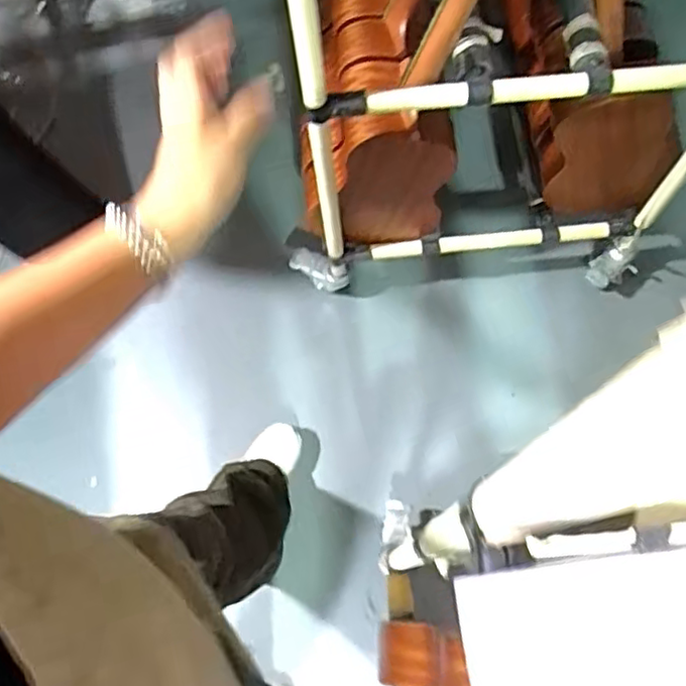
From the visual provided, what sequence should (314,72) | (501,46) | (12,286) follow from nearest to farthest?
(12,286)
(314,72)
(501,46)

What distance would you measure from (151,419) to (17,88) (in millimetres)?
1039

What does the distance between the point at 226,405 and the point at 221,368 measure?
7.3 cm

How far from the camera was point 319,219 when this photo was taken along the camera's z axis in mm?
1147

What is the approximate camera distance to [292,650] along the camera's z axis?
3.760 feet

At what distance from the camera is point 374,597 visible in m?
1.19

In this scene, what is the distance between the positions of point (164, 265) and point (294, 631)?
93.9cm

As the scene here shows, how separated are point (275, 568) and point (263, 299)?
0.51 m

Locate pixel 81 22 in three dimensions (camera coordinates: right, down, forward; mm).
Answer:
(-709, -868, 1777)

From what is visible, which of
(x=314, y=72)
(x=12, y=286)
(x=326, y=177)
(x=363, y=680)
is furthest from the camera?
(x=363, y=680)

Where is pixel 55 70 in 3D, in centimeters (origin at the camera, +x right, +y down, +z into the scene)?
(-74.6, -70.9, 170.4)

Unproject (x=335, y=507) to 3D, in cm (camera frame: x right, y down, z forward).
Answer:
(-1.4, 31.2, 123.9)

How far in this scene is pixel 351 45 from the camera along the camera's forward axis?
1034mm

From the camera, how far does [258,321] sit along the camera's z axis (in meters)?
1.32

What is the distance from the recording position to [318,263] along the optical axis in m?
1.28

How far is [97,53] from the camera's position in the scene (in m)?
1.67

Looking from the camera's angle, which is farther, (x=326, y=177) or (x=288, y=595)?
(x=288, y=595)

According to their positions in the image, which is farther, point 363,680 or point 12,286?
point 363,680

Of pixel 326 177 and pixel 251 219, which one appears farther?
pixel 251 219

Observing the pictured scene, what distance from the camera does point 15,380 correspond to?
1.161ft

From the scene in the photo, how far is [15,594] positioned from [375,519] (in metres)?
1.10

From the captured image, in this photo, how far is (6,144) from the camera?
1.26 meters

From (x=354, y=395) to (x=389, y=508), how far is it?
26.7cm
